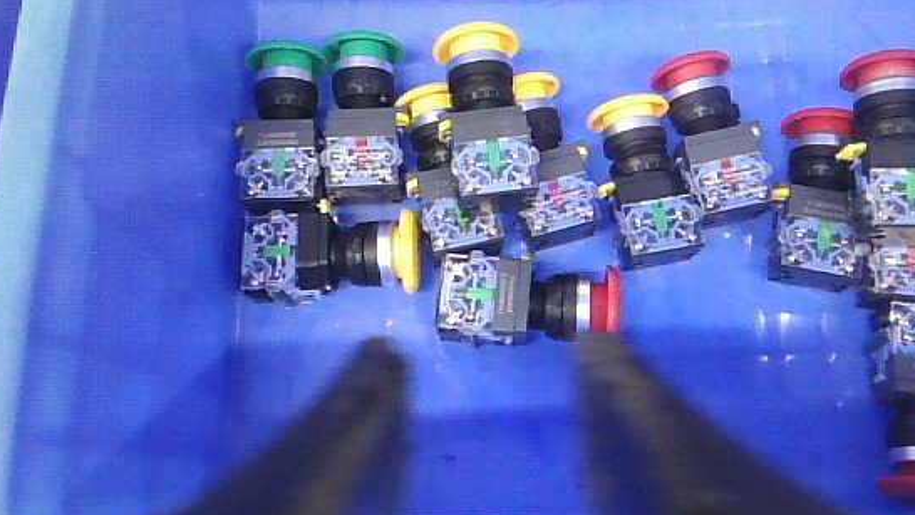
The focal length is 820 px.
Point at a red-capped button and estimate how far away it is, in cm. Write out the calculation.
Location: (704, 62)
Edge pixels: (651, 80), (730, 56)
Size in pixels = sqrt((730 - 651)^2 + (80 - 56)^2) = 83 px
Real size ≈ 3.7 cm
Depth = focal length * real size / size in pixels = 820 * 3.7 / 83 = 36.6 cm
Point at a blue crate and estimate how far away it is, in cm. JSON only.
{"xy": [126, 379], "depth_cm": 26.3}
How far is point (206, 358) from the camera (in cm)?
33.2
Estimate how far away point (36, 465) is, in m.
0.213
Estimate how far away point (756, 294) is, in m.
0.373
